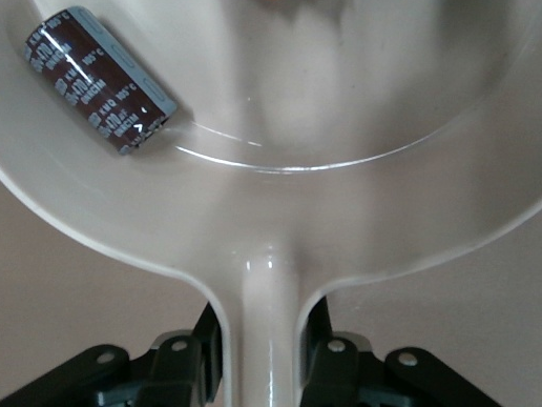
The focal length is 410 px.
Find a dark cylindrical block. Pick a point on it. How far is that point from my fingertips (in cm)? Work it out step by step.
Where the fingertips would meet: at (267, 330), depth ≈ 16.4 cm
Dark cylindrical block: at (98, 79), depth ≈ 14.9 cm
Forward = object depth − fingertip depth = 14.9 − 16.4 = -1.5 cm
Right of the fingertips ≈ -6.1 cm
Down from the fingertips ≈ -9.8 cm
Distance = √(forward² + right² + down²) = √((-1.5)² + (-6.1)² + (-9.8)²) = 11.6 cm
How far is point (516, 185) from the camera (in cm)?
13.1
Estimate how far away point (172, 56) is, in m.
0.164
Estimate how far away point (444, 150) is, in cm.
16.1
